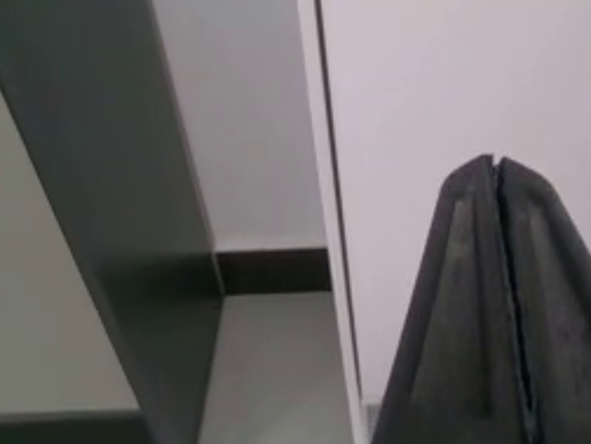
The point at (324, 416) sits 823 mm from the camera.
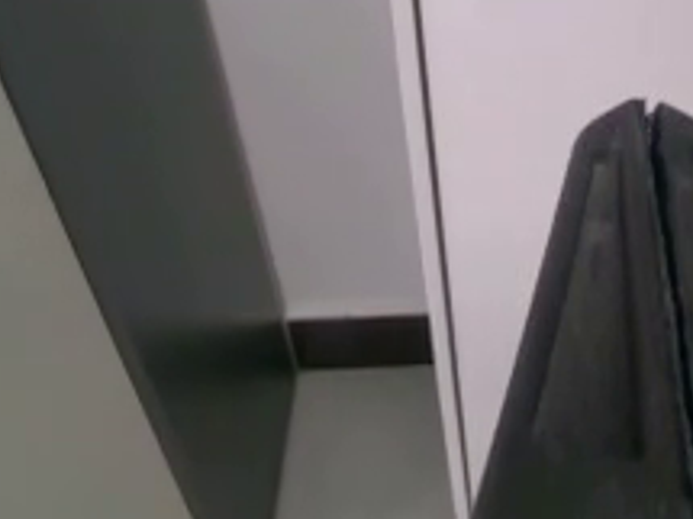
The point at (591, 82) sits 476 mm from the camera.
